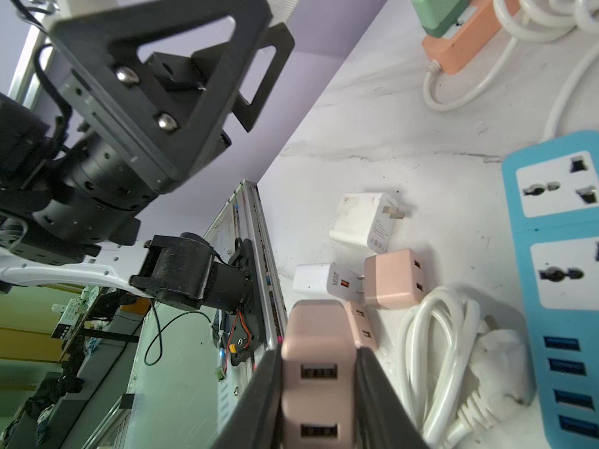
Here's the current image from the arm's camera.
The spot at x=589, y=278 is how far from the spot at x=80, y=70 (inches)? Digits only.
9.5
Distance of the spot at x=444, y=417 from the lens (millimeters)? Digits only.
140
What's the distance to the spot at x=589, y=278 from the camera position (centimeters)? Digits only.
11.5
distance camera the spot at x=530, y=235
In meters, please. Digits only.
0.139
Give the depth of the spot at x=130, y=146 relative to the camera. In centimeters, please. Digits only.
11.4
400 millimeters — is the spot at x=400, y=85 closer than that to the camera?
yes
